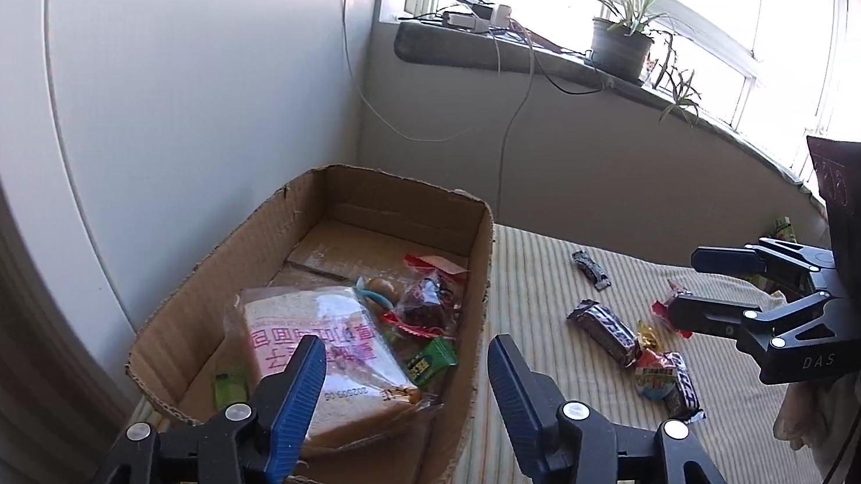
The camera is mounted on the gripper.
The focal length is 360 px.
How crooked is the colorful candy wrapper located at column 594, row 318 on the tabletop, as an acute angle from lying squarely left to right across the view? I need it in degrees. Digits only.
51
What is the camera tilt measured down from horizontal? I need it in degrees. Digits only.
35
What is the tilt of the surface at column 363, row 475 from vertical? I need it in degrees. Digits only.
87
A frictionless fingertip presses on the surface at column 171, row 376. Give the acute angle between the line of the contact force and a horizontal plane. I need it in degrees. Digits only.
6
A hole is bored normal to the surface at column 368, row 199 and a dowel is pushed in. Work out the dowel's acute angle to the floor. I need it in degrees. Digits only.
3
